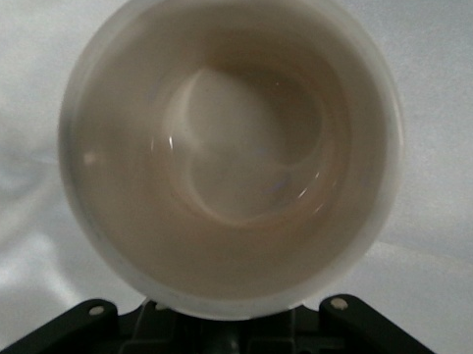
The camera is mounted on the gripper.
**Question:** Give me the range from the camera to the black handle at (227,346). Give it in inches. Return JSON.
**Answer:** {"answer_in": 4.2}

